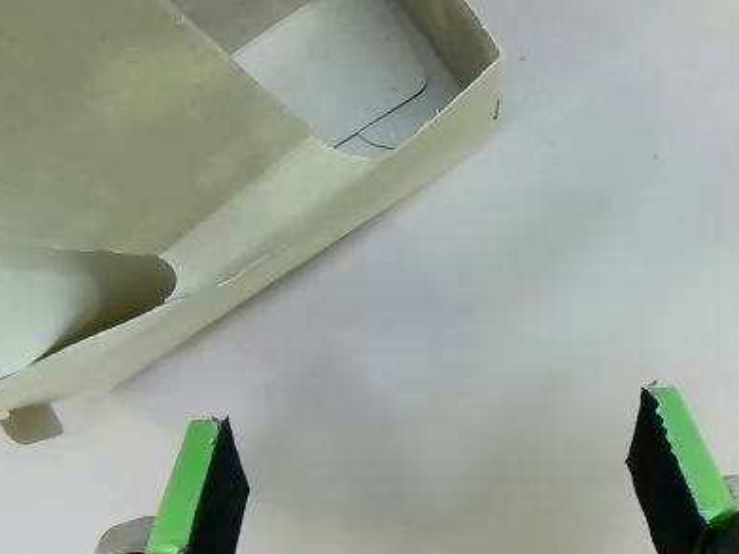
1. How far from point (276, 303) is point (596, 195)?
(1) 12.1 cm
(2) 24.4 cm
1
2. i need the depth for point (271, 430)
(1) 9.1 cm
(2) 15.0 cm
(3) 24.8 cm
3
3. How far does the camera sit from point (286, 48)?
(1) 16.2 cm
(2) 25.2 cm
2
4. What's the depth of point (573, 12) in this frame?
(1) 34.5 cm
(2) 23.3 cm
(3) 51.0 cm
2
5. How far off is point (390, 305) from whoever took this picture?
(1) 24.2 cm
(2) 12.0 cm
1
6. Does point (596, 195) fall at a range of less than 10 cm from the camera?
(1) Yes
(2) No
2
